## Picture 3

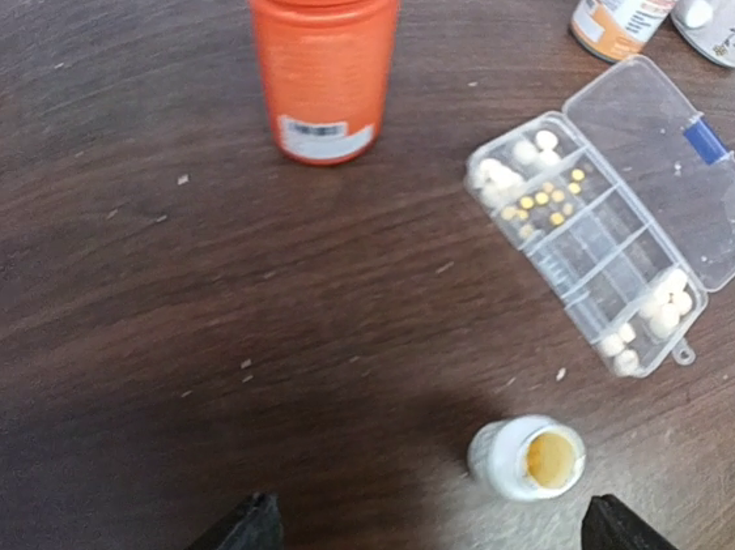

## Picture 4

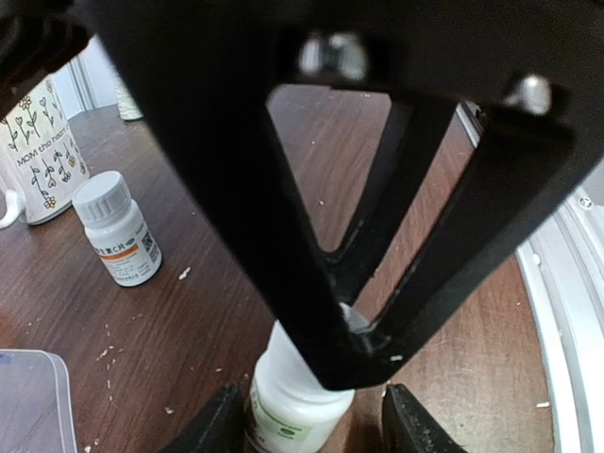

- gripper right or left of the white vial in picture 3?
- left
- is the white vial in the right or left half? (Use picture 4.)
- left
